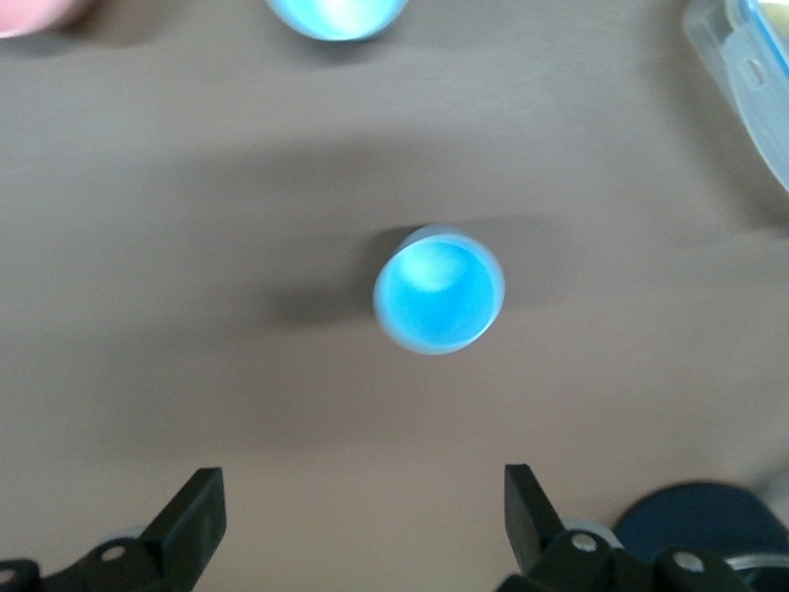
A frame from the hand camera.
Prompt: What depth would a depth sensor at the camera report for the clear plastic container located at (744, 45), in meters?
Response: 0.273 m

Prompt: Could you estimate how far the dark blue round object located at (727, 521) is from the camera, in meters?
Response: 0.400 m

